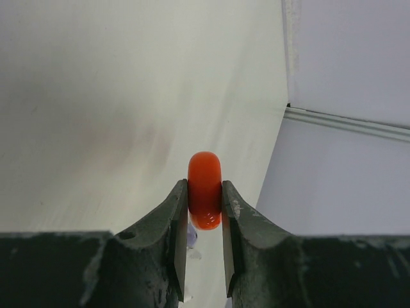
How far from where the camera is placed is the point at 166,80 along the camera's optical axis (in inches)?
7.42

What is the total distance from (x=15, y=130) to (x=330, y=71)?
0.62m

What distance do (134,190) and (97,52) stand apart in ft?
0.33

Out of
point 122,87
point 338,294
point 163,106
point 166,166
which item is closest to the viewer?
point 338,294

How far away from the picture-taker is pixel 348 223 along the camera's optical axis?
705 millimetres

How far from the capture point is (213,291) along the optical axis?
1.697 feet

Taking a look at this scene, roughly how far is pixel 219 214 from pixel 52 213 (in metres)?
0.09

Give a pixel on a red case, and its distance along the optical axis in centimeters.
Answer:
(205,176), 14.3 centimeters

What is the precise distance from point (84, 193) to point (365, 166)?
0.79 meters

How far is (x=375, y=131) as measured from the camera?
2.374ft

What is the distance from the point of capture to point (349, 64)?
1.721ft

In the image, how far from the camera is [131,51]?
0.15 meters

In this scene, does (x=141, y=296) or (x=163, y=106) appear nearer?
(x=141, y=296)

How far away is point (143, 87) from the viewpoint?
16.8 cm

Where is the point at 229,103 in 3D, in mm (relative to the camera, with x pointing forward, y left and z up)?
(324, -27, 64)

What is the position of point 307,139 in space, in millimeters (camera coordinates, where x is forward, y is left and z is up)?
(796, -314, 46)

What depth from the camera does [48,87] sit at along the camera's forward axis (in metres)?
0.11
